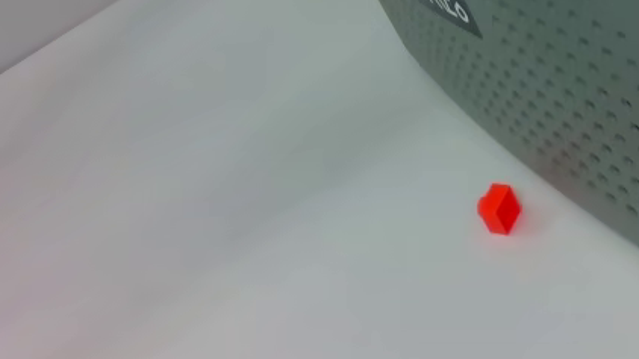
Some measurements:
### Can I get the width of the small red block at x=498, y=206 in cm? No need to be exact.
roughly 2cm

